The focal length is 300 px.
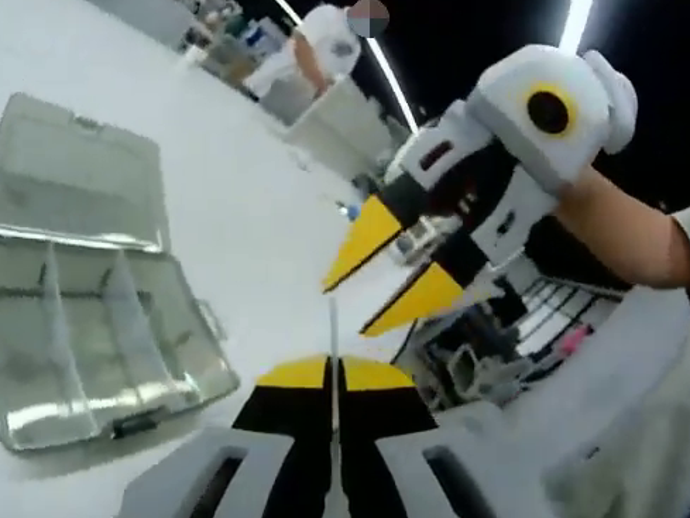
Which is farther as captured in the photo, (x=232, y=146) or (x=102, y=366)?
(x=232, y=146)

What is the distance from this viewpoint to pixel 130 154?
206 millimetres

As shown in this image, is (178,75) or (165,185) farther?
(178,75)

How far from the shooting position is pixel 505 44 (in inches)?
91.28

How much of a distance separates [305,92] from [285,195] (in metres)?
1.02

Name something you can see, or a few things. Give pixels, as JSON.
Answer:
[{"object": "thin clear divider", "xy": [332, 323]}, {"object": "clear guide box", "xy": [76, 323]}]

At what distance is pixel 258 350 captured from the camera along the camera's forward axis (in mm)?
290

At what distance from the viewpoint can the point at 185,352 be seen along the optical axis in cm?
18.7

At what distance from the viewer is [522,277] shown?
530.0 centimetres

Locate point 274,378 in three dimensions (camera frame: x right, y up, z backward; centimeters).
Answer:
(-2.3, -4.0, -9.2)

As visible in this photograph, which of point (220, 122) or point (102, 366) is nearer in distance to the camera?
point (102, 366)

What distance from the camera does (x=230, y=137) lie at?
66.2 centimetres

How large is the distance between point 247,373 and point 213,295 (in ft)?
0.29

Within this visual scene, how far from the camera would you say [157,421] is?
12.2cm

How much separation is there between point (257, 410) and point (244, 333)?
0.766 feet

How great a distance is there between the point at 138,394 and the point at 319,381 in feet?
0.51

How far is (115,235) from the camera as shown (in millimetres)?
175

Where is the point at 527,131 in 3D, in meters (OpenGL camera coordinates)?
(0.094, 0.062, -0.122)
